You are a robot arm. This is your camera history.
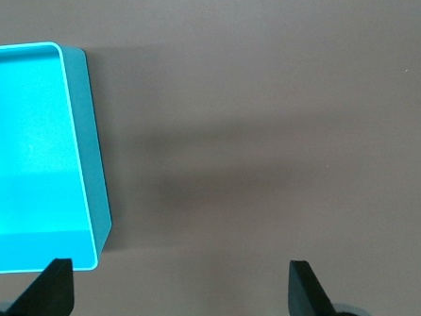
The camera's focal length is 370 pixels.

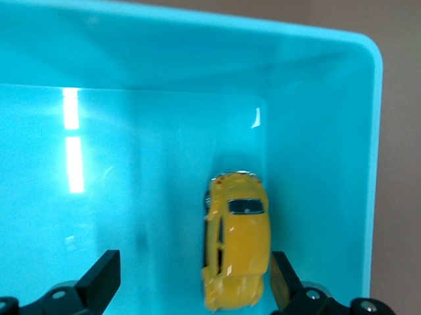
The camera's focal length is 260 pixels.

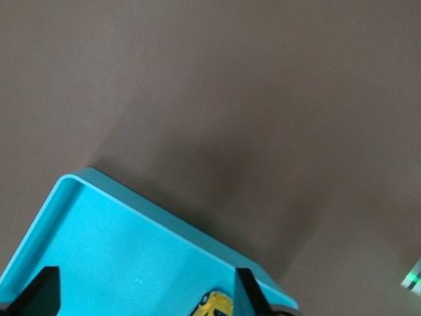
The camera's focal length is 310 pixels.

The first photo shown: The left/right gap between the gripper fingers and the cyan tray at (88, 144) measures 6.2 in left.
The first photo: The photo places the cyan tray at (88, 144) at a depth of 20.6 in.
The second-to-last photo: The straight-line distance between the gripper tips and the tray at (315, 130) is 4.2 in.
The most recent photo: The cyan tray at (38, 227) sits 10.4 in from the gripper's fingertips.
